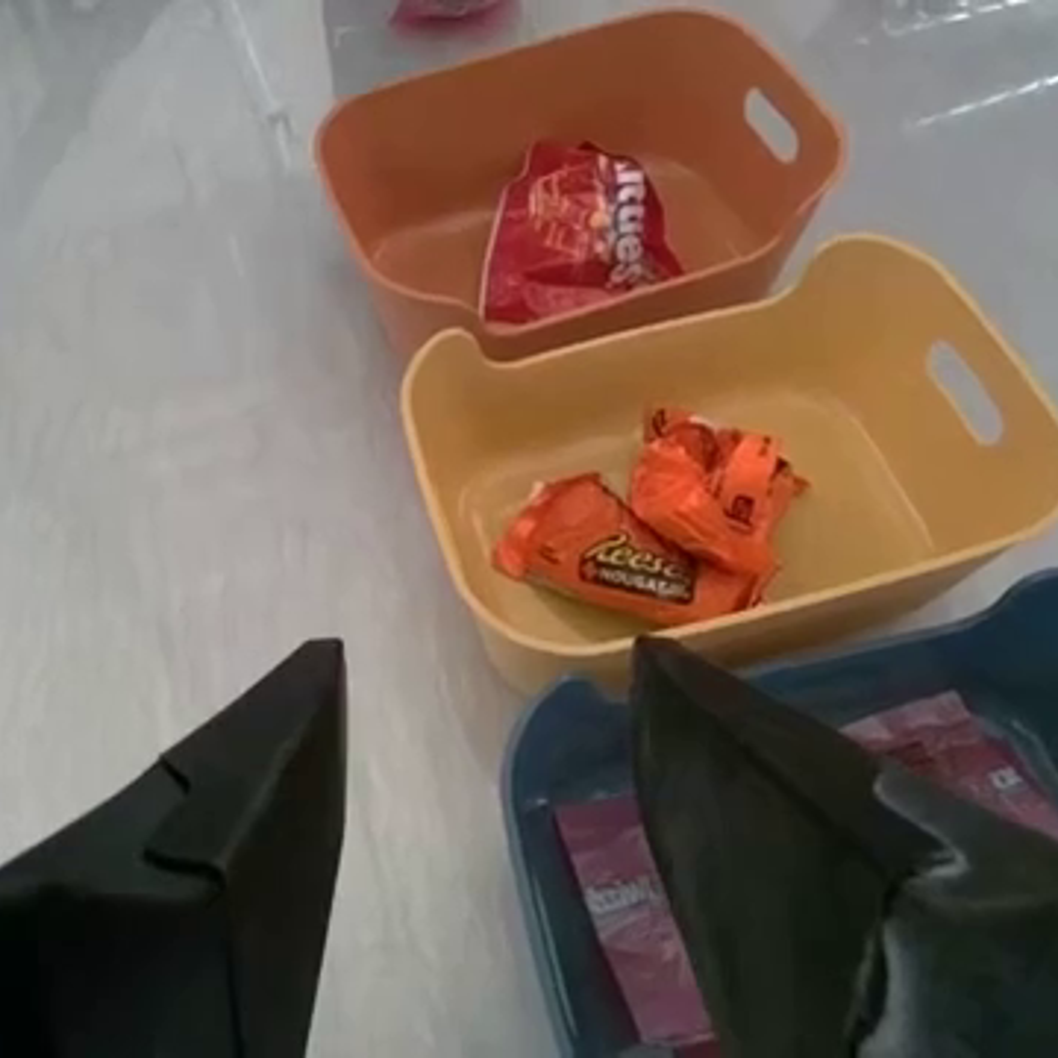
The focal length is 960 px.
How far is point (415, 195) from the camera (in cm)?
35.5
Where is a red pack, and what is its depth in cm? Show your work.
Location: (580, 245)
Edges: (490, 246), (656, 197)
Span in pixels = √((656 - 490)² + (246 - 197)²) = 173 px
Physical span ≈ 5.9 cm
Depth = focal length × physical span / span in pixels = 960 × 5.9 / 173 = 32.7 cm
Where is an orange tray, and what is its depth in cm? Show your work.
Location: (653, 83)
Edges: (353, 254), (833, 117)
Span in pixels = √((833 - 353)² + (254 - 117)²) = 499 px
Physical span ≈ 16.5 cm
Depth = focal length × physical span / span in pixels = 960 × 16.5 / 499 = 31.7 cm
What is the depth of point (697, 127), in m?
0.350
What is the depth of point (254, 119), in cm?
41.6
